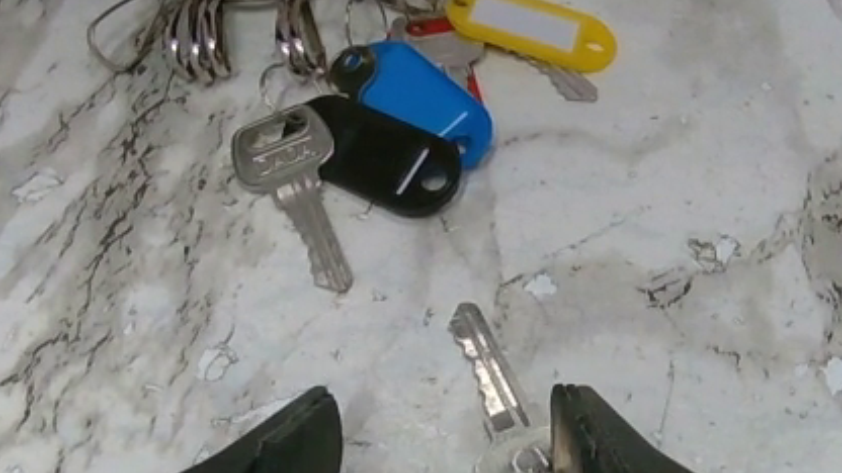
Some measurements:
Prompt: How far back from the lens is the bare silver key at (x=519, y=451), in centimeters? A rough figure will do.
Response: About 16 centimeters.

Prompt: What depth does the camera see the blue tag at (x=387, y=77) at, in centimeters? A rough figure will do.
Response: About 20 centimeters.

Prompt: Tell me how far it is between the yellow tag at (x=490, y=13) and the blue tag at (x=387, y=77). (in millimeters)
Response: About 40 millimeters.

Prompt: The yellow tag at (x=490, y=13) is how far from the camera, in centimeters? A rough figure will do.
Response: About 22 centimeters.

